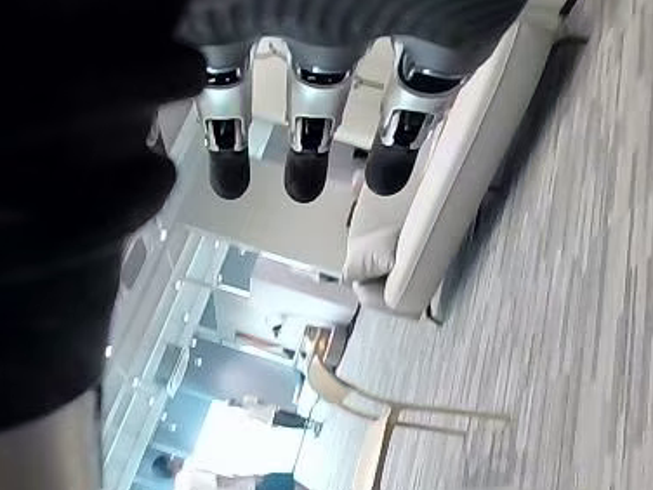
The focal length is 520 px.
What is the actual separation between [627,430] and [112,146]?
142.5 centimetres

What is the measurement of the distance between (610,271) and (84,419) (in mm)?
1620

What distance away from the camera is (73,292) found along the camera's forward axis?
57 mm

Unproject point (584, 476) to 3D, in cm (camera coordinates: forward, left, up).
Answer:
(133.8, -59.6, -55.0)

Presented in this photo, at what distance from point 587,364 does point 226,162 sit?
149.8 cm

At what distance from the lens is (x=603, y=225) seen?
1.607 meters

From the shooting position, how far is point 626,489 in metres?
1.197

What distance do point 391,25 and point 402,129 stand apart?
0.075 meters

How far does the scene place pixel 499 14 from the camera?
99 millimetres

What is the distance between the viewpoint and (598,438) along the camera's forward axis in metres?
1.339

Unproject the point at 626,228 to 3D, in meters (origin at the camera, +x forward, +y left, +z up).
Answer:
(1.497, -0.735, 0.035)

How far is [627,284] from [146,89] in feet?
5.060

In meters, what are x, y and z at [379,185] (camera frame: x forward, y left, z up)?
(0.205, -0.019, 0.022)

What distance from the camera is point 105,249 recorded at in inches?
2.26

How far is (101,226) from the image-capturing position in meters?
0.055

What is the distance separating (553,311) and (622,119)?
0.572 m

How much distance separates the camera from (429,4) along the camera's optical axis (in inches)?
3.60

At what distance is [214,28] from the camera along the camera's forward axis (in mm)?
87
